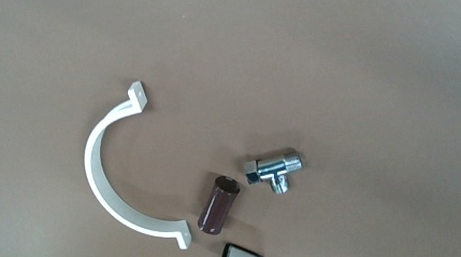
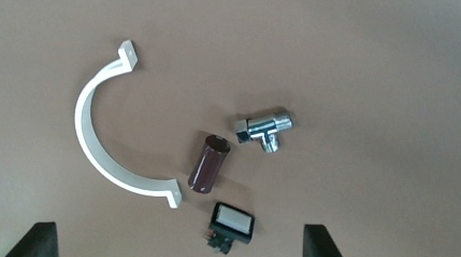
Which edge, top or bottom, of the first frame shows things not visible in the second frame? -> Top
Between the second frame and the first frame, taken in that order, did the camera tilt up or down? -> Up
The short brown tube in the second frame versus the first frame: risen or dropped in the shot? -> Risen
